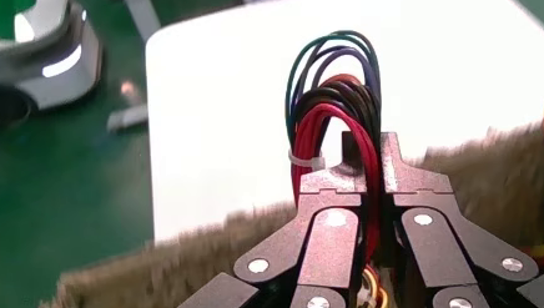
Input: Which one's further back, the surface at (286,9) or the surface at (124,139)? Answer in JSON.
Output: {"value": "surface at (124,139)"}
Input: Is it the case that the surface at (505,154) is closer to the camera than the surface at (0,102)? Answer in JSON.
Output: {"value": true}
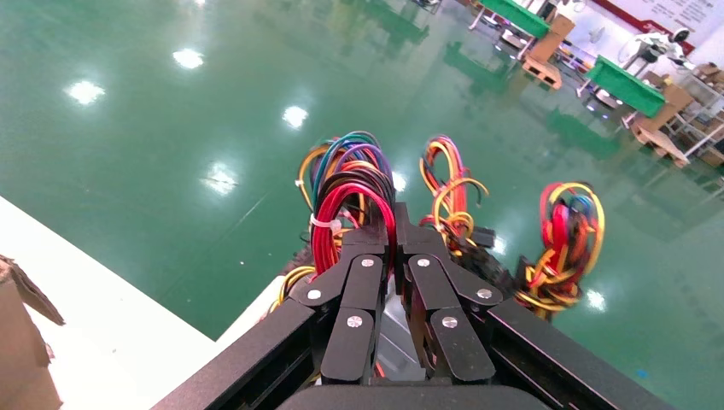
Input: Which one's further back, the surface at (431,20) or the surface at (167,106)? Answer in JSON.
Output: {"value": "surface at (431,20)"}
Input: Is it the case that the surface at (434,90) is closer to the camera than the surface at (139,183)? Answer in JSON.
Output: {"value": false}
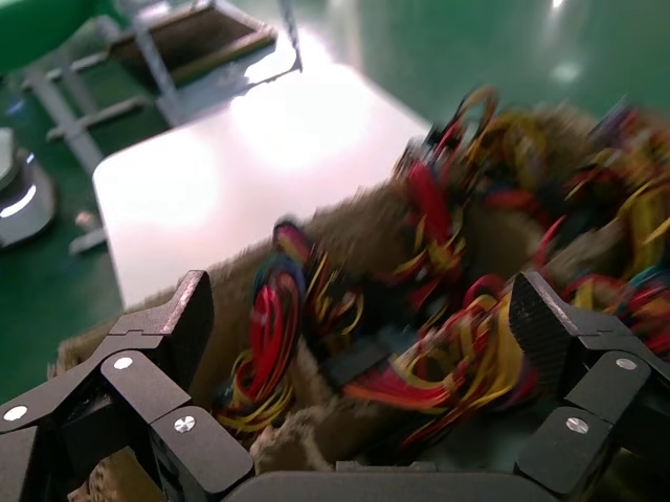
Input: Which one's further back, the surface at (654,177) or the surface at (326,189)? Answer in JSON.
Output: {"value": "surface at (326,189)"}
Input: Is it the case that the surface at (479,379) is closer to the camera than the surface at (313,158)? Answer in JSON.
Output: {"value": true}
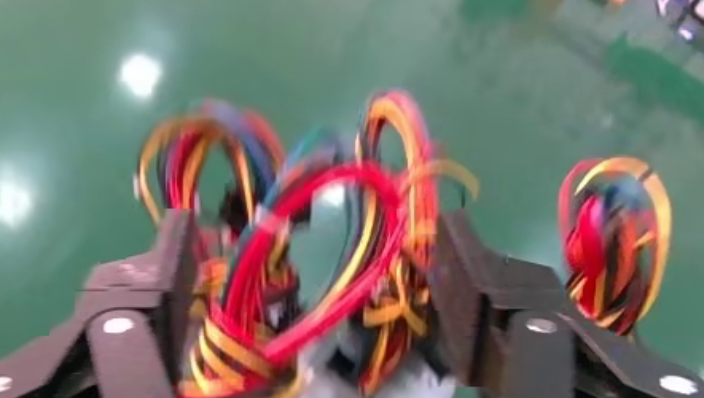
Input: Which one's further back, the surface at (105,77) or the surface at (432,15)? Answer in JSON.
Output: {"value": "surface at (432,15)"}
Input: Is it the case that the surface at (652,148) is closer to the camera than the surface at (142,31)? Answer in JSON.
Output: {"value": false}
